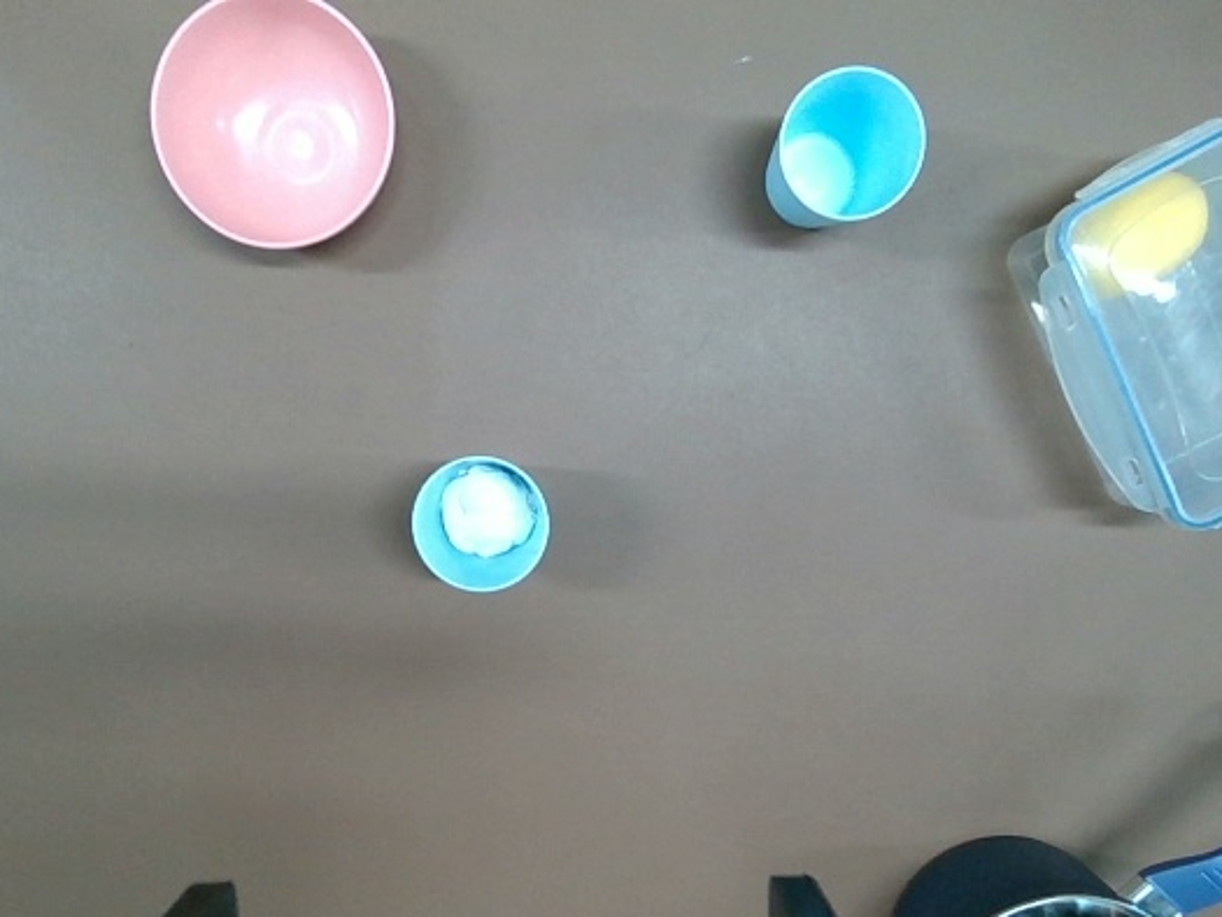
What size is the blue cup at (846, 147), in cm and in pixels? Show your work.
Physical size ≈ 8.2 cm
Endpoints: (846, 68), (846, 222)
Apparent size = 222 - 68 = 154 px
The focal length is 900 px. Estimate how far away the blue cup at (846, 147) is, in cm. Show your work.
Depth = focal length * physical size / apparent size = 900 * 8.2 / 154 = 47.9 cm
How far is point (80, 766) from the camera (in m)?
0.616
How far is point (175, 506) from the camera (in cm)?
58.2
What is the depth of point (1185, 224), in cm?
49.6
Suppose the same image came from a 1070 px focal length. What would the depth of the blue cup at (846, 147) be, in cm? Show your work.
Depth = focal length * physical size / apparent size = 1070 * 8.2 / 154 = 57.0 cm
